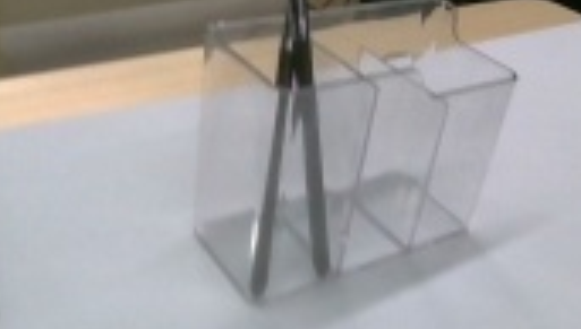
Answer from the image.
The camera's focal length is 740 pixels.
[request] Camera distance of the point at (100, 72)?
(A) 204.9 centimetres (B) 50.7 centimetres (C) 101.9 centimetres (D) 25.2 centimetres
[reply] B
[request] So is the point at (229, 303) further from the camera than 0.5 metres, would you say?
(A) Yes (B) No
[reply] B
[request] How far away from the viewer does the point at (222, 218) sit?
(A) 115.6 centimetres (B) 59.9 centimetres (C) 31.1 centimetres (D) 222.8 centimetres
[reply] C
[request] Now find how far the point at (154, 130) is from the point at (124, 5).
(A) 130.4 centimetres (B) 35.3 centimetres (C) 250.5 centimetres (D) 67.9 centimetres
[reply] A
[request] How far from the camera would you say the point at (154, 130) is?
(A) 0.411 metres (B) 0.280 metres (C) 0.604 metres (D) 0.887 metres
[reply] A
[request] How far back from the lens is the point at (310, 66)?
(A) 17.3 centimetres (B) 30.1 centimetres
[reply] B
